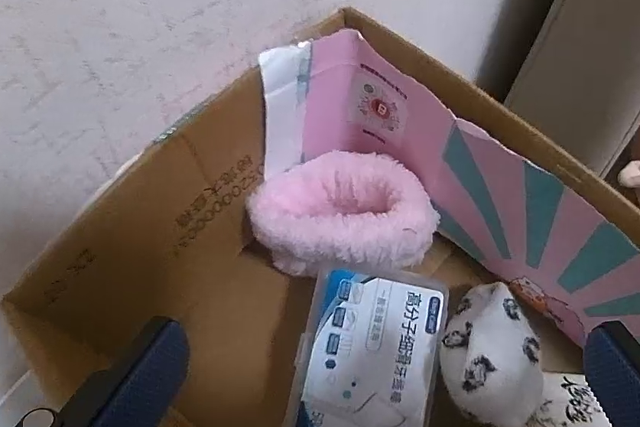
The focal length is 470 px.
- How broad is the pink fluffy roll at pixel (359, 209)?
- 0.048m
- Please report the distance between the lens and the cardboard box at pixel (241, 371).
- 0.192m
- What is the longest measurement of the pink fluffy roll at pixel (359, 209)?
- 0.073m
- What's the distance between the pink fluffy roll at pixel (359, 209) and the cardboard box at pixel (241, 371)?
- 0.090m
